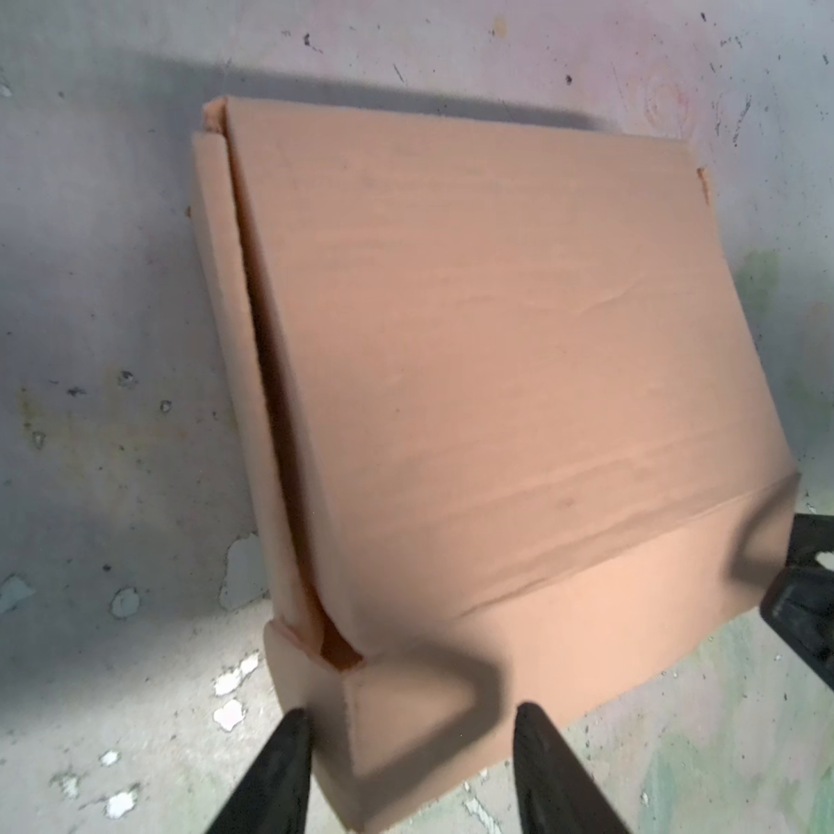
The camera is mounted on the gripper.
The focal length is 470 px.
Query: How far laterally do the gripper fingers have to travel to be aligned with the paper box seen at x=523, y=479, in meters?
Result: 0.026 m right or so.
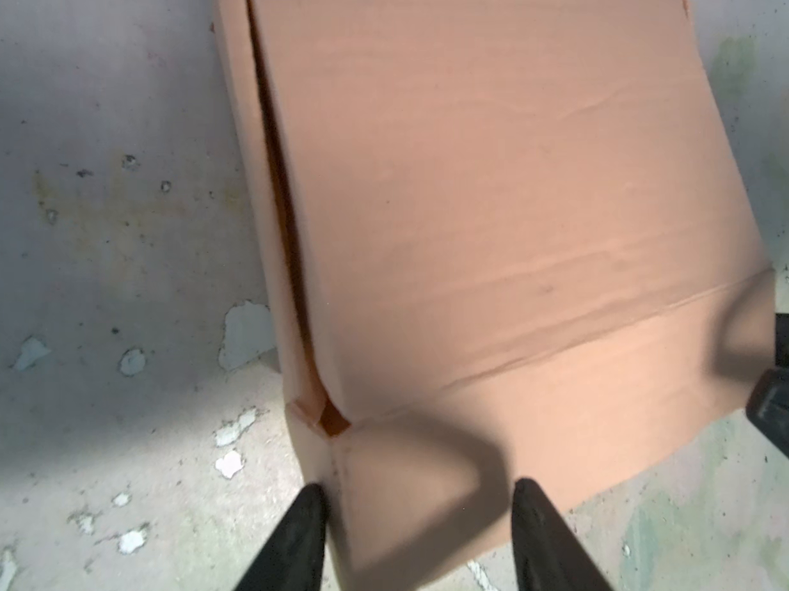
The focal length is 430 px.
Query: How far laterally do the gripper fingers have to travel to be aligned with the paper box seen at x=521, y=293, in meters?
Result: 0.026 m right or so.
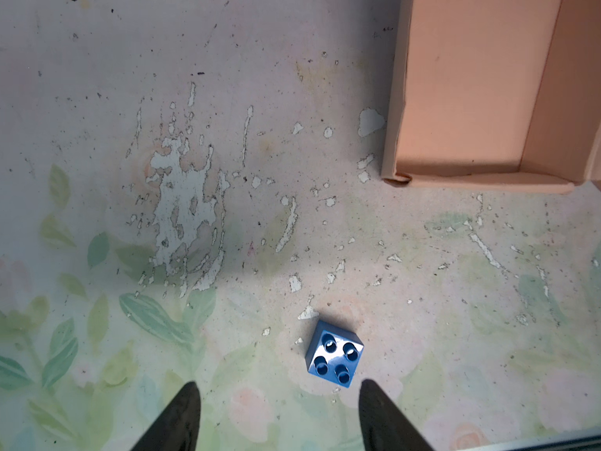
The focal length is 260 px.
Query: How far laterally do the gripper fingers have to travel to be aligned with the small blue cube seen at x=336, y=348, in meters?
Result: 0.042 m right or so.
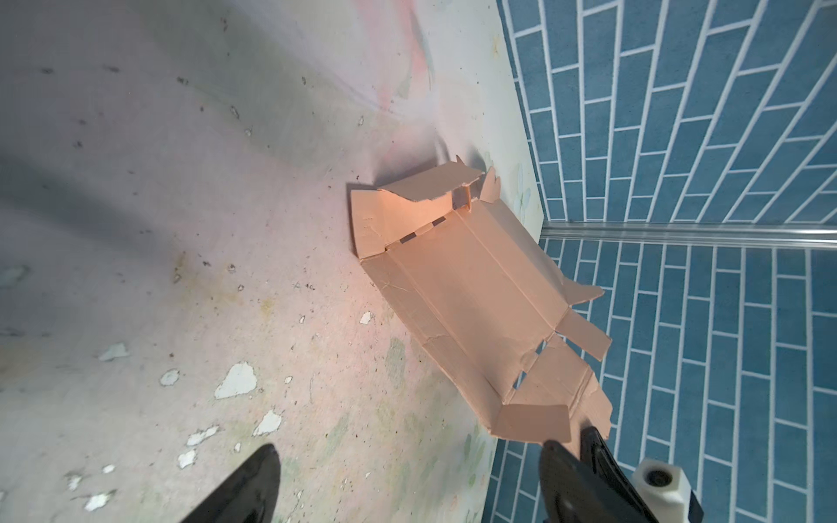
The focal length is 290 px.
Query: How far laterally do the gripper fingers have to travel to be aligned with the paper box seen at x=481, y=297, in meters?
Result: 0.069 m right or so.
